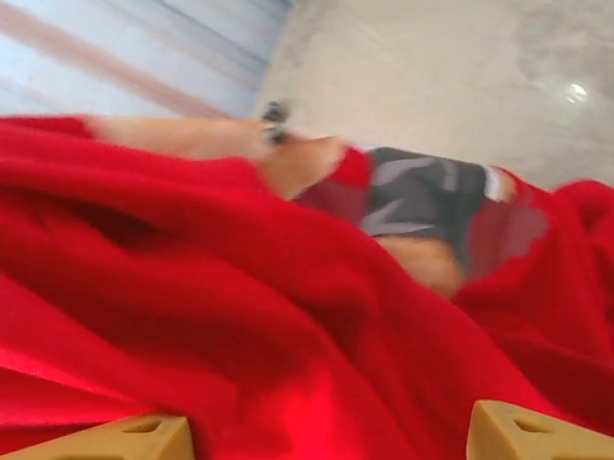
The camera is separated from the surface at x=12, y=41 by 65.5 cm.
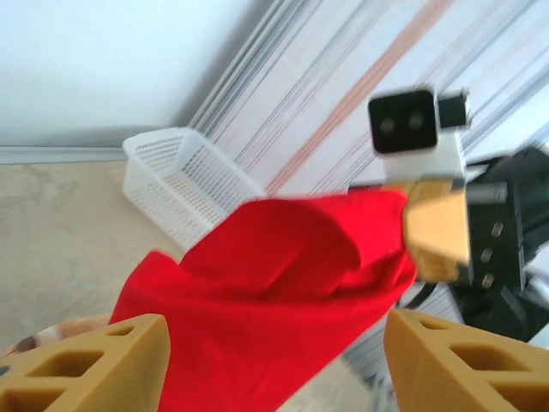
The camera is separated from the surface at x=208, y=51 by 77.8 cm.
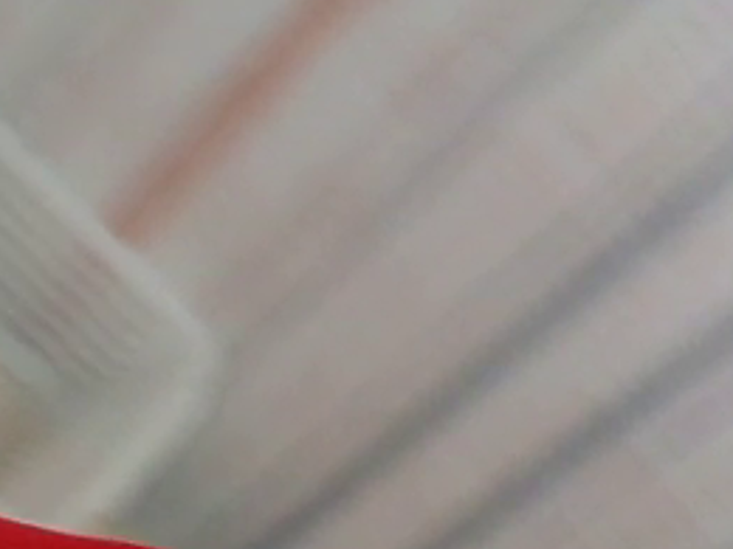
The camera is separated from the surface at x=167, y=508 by 76.6 cm.
